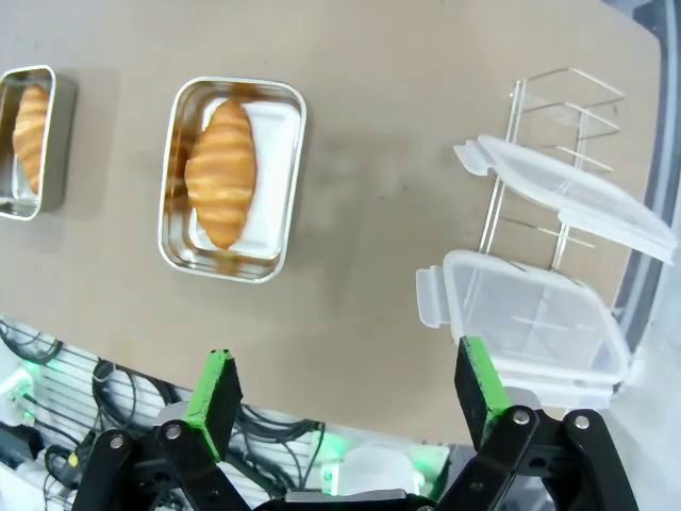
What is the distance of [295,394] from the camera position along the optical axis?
43.8 cm

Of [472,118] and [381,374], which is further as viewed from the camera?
[381,374]

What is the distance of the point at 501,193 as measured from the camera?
15.10 inches

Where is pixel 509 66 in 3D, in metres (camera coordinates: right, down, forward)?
(0.182, -0.214, 0.356)

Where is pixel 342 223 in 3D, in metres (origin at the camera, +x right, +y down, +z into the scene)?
(0.001, -0.041, 0.397)

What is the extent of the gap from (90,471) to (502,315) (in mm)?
322

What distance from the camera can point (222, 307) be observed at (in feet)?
1.38

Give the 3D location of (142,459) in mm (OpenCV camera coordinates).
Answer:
(-52, 51, 83)

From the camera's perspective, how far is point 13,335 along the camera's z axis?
44.9cm

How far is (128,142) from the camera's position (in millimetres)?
386

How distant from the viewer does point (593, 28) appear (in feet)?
1.10

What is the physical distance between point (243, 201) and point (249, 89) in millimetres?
119

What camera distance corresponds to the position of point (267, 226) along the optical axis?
40.0 cm

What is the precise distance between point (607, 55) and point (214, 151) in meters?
0.47

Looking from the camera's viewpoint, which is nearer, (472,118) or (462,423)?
(472,118)

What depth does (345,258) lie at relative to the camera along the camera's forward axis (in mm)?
404

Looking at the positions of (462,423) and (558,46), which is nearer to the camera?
(558,46)

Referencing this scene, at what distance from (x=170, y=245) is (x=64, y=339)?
0.822 feet

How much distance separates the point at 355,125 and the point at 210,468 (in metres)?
0.36

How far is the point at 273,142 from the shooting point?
1.254 ft

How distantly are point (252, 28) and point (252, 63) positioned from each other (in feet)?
0.14
